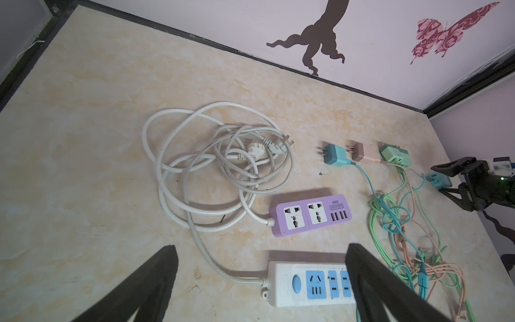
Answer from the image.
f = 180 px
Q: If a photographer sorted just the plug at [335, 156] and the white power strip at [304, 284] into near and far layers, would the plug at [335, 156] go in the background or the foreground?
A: the background
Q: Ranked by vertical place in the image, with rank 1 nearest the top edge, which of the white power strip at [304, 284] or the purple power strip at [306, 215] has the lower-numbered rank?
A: the purple power strip
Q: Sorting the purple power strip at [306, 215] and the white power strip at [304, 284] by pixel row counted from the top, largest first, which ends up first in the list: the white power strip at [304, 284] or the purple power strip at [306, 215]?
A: the white power strip
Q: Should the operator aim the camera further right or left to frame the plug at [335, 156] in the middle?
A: right
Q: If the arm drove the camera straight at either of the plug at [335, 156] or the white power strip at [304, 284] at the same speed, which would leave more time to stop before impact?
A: the plug
